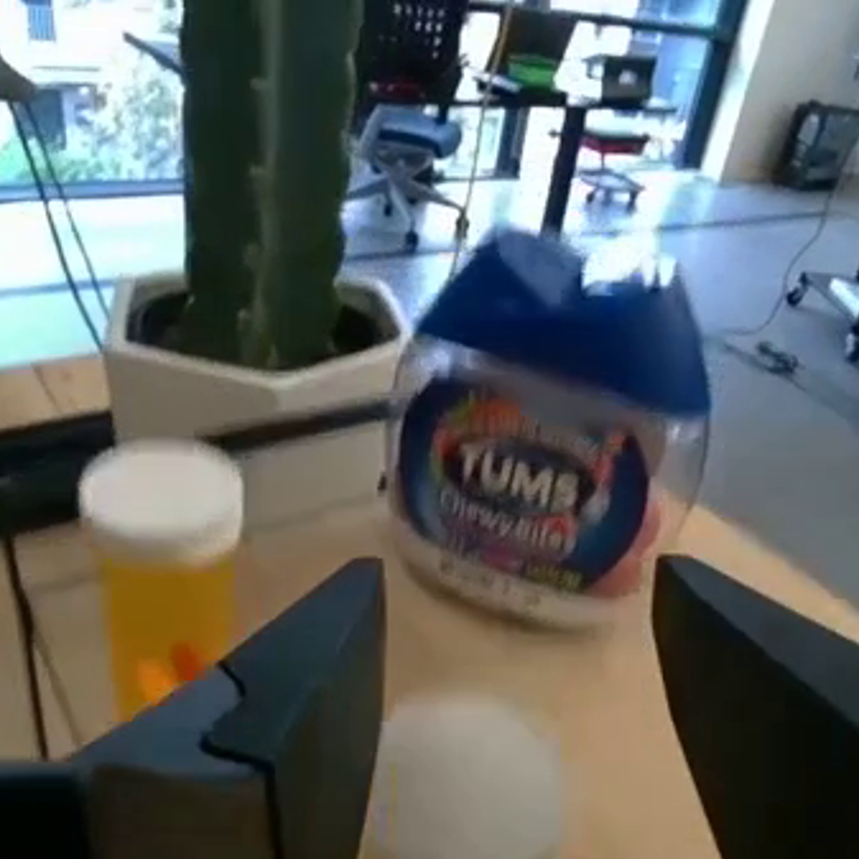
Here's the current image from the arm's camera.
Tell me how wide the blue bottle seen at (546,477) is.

Maybe 0.075 m.

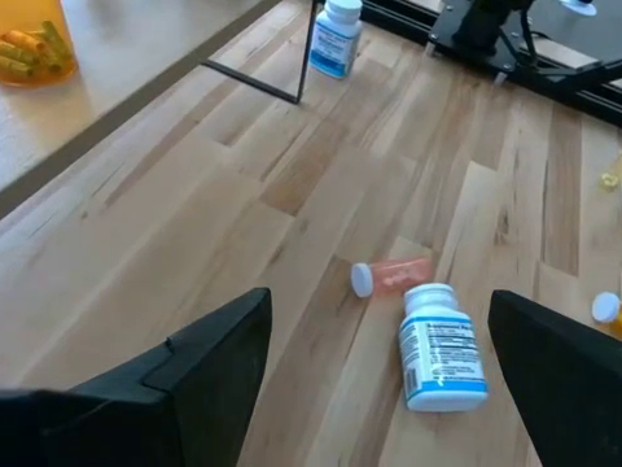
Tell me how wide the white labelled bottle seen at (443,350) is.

Maybe 0.054 m.

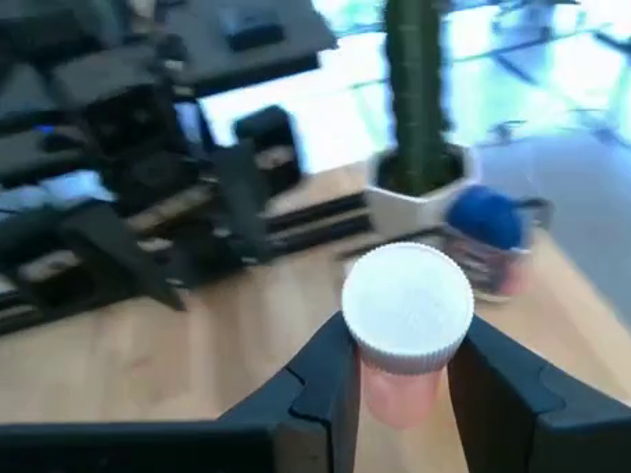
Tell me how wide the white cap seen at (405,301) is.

Maybe 0.026 m.

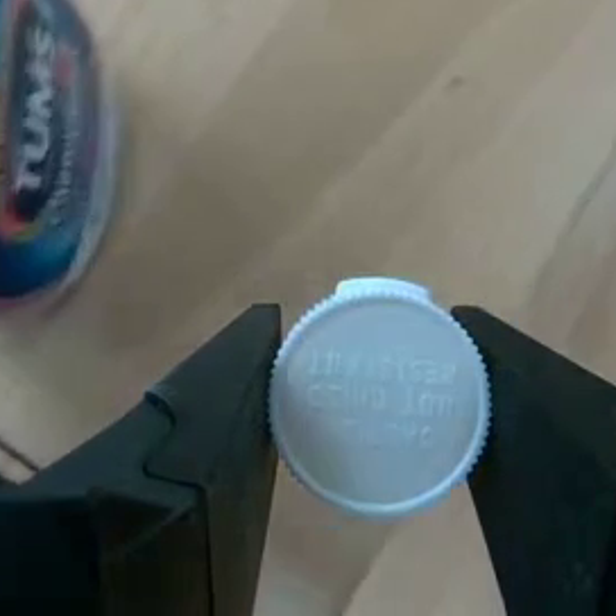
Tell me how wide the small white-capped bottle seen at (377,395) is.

Maybe 0.026 m.

